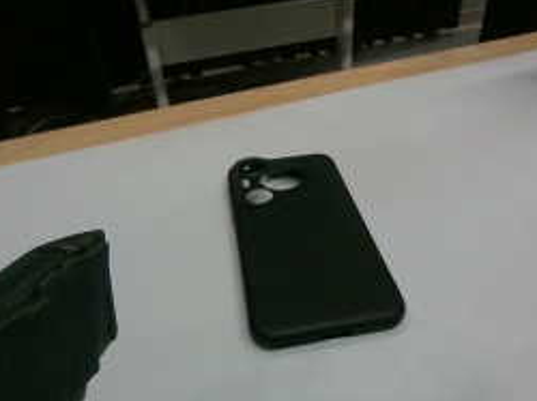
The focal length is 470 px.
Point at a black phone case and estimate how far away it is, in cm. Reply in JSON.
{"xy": [323, 292], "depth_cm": 23.6}
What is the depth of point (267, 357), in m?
0.22
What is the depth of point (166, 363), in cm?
21.7
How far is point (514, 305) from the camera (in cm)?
23.9
